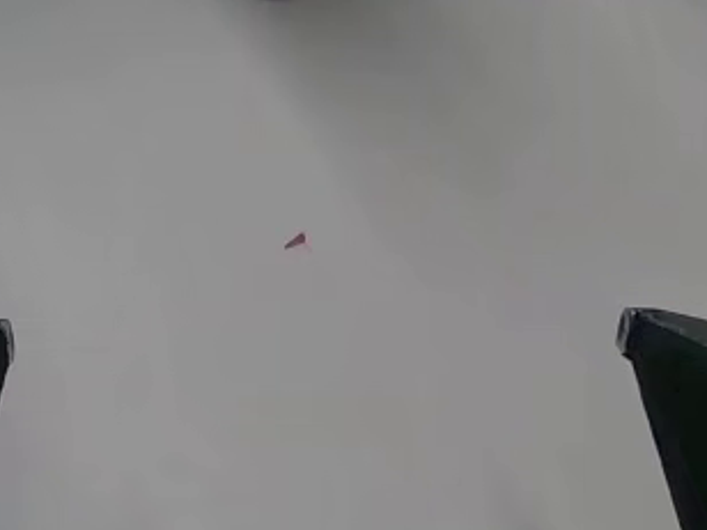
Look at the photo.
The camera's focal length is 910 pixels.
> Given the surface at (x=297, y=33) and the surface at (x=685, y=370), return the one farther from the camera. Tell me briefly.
The surface at (x=297, y=33).
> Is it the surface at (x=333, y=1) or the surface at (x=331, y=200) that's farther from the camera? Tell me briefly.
The farther one is the surface at (x=333, y=1).
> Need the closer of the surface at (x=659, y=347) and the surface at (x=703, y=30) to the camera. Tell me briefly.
That would be the surface at (x=659, y=347).
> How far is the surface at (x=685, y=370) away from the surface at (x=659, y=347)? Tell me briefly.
About 0.006 metres apart.
